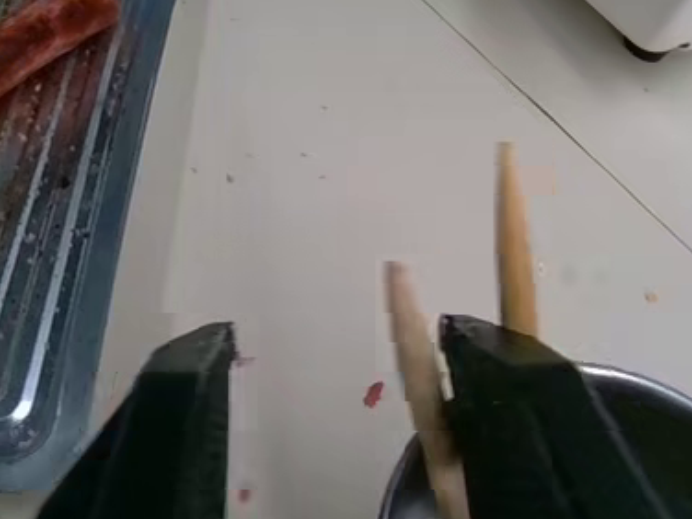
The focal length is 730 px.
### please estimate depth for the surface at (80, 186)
8.2 inches

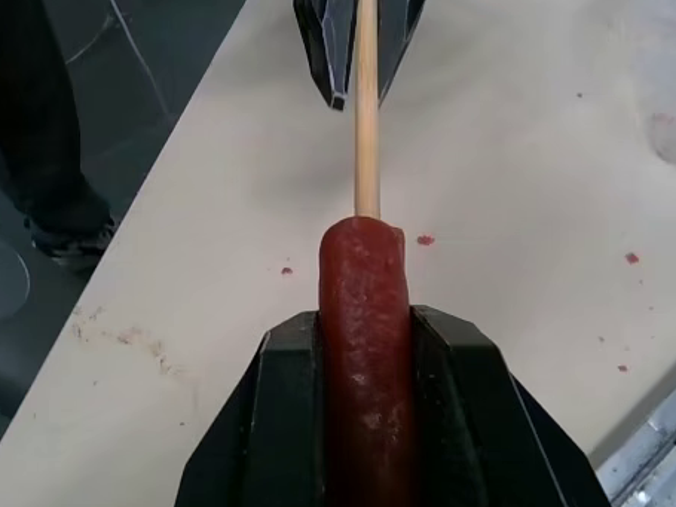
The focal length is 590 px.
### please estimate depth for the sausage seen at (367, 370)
3.3 inches

